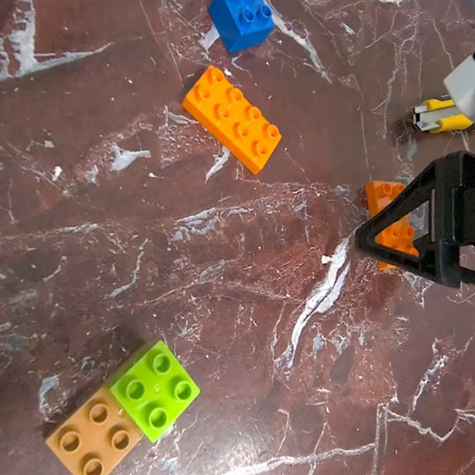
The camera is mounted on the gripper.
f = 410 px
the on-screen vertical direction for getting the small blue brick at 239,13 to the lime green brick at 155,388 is down
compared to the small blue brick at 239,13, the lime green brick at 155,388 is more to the left in this shot.
